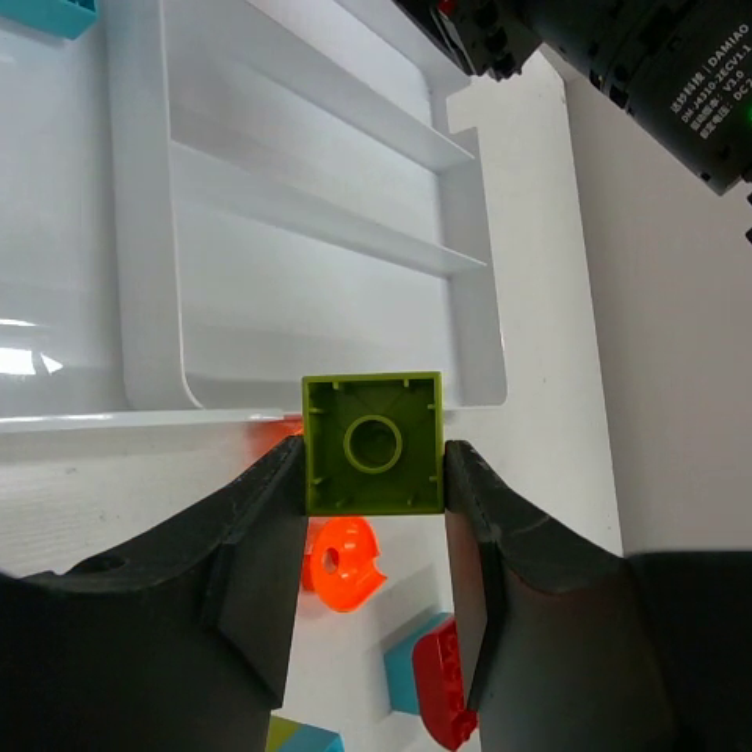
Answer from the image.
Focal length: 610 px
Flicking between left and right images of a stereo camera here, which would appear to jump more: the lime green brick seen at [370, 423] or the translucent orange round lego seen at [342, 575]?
the lime green brick
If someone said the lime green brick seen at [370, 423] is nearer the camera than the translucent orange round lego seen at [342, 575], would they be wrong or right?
right
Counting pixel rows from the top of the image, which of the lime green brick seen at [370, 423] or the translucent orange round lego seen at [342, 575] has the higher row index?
the translucent orange round lego
